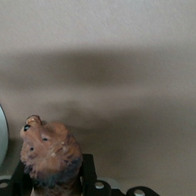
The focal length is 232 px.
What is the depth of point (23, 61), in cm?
18.3
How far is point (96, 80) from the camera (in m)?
0.181
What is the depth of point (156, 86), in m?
0.178
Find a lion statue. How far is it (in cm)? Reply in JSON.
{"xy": [50, 158], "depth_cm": 12.0}
